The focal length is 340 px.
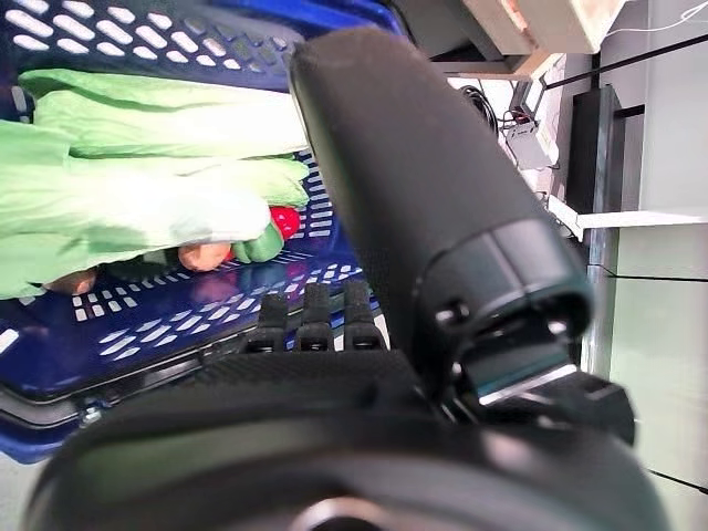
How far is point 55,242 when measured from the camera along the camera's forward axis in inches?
10.77

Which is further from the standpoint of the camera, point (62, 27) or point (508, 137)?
point (508, 137)

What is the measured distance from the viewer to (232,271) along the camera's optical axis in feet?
1.462

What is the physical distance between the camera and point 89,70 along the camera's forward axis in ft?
0.967

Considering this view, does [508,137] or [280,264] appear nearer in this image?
[280,264]

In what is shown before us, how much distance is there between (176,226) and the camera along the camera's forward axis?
0.342 m

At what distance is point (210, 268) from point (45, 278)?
0.619 feet

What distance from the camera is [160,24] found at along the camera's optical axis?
271mm

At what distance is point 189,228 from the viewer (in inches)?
13.98

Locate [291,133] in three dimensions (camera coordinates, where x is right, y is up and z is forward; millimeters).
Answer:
(-72, 156, 418)

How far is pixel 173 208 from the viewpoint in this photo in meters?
0.339

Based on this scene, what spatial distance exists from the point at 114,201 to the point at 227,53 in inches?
7.00

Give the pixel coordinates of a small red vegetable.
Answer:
(285, 222)

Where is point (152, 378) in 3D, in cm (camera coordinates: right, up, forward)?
(-13.1, -8.0, 22.2)

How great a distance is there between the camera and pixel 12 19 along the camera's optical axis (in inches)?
8.83

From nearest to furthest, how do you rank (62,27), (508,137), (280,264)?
(62,27), (280,264), (508,137)

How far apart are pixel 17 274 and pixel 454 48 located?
1.874 feet

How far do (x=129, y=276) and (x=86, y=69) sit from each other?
0.750 ft
